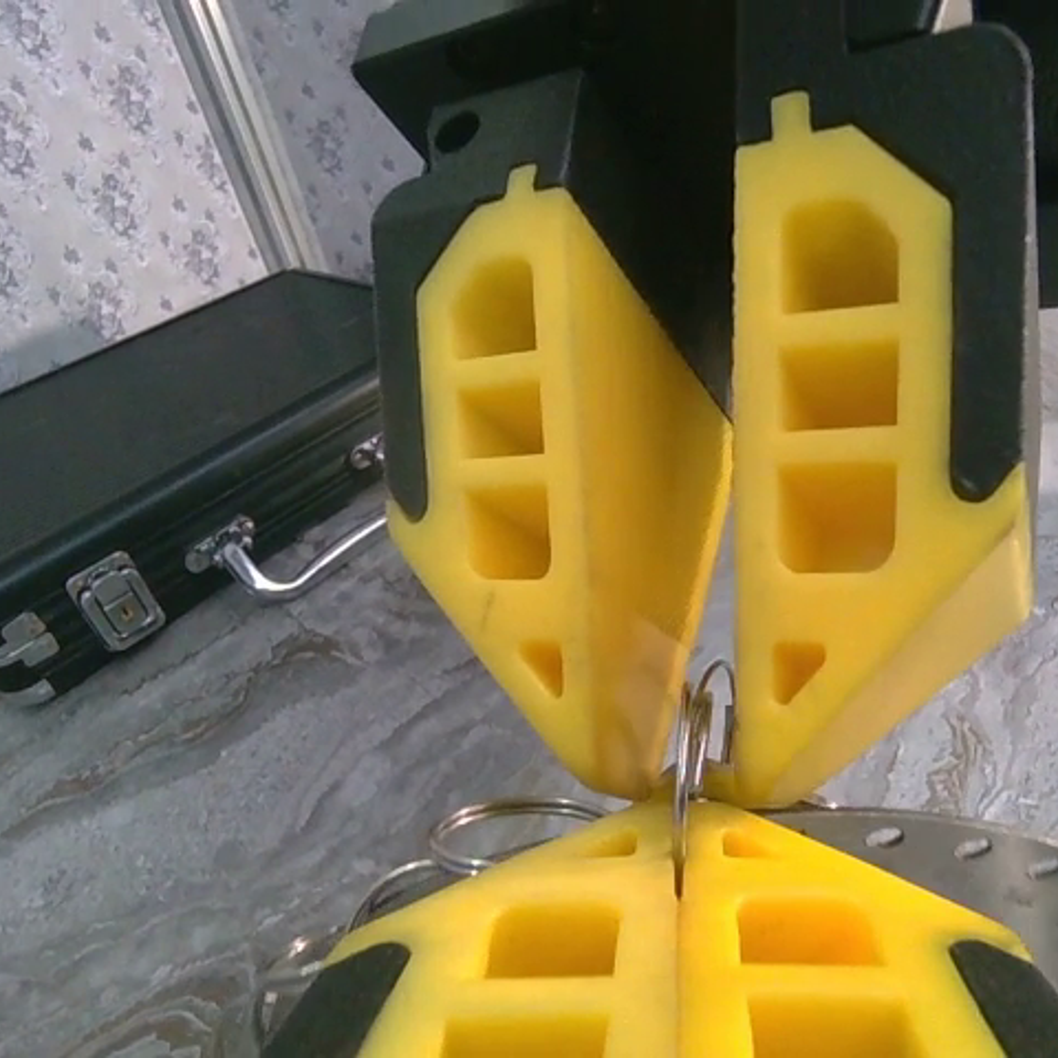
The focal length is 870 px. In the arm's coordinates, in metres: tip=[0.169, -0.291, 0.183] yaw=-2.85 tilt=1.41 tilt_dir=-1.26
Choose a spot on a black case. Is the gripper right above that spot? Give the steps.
Black case: pixel (89, 474)
Where the gripper would land: below the image
Offset right in the image ≈ -0.280 m
Offset up in the image ≈ 0.279 m
Image right, in the arm's axes = (cos(yaw), sin(yaw)) = (cos(-2.85), sin(-2.85)) = (-0.958, -0.287)
Image up, in the arm's axes = (-sin(yaw), cos(yaw)) = (0.287, -0.958)
Move = offset right × image right + offset up × image up = -0.280 × (-0.958, -0.287) + 0.279 × (0.287, -0.958) = (0.348, -0.187) m
New position = tip + move = (0.169, -0.291) + (0.348, -0.187) = (0.517, -0.478) m
Distance to move = √(0.348² + (-0.187)²) = 0.395 m
Lined up (within 0.02 m)? 0.395 ≥ 0.02, so no
